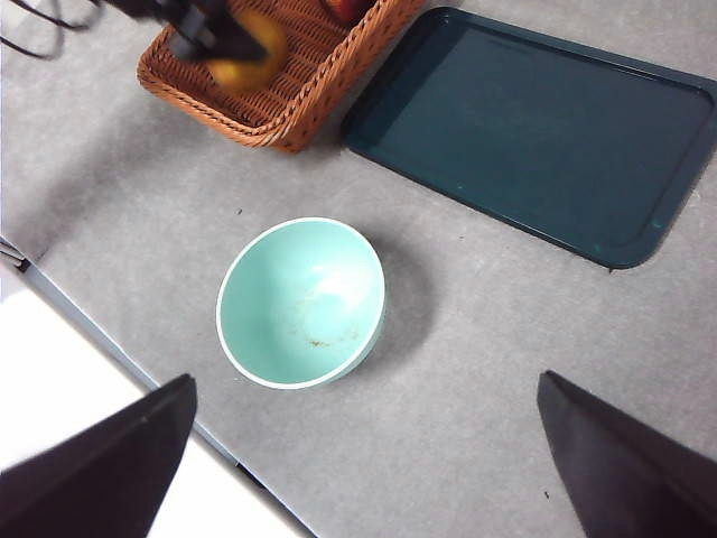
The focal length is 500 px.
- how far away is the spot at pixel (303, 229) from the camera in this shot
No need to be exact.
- I'd say 37 cm.
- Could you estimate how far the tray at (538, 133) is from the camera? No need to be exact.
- It's roughly 39 cm from the lens.
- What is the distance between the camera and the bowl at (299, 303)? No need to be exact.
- Close to 40 cm.
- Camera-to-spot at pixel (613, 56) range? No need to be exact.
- I'd estimate 40 cm.
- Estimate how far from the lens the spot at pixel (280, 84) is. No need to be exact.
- Close to 48 cm.
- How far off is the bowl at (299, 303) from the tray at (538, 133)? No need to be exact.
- roughly 23 cm
